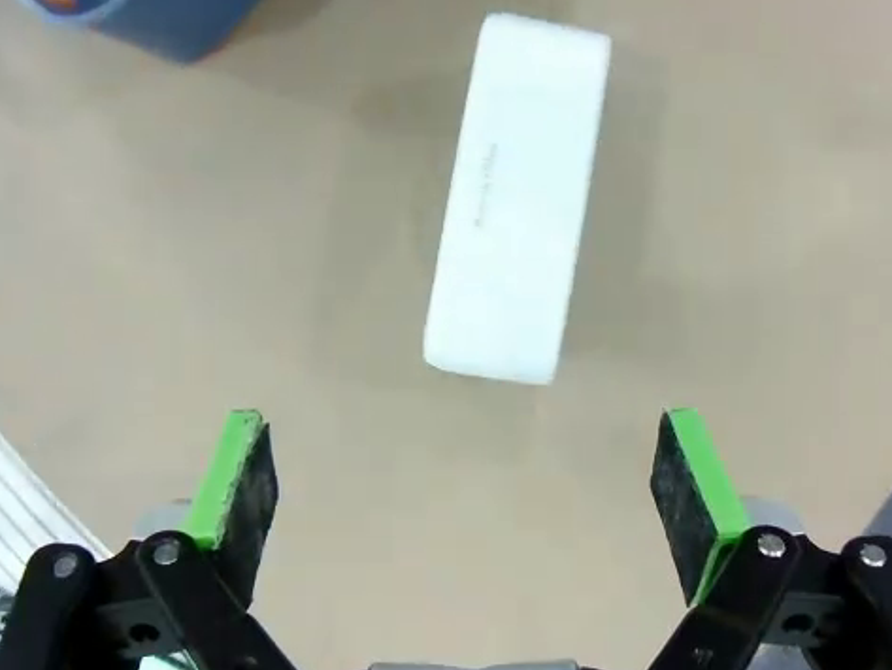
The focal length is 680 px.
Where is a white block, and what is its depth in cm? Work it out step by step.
Location: (536, 97)
Endpoints: (487, 376), (548, 23)
Span in the image = √((548 - 487)² + (376 - 23)²) = 358 px
Physical span ≈ 13.0 cm
Distance from the camera = focal length × physical span / span in the image = 680 × 13.0 / 358 = 24.7 cm
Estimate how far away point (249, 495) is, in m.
0.113
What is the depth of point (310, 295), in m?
0.309
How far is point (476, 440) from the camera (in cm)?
30.5
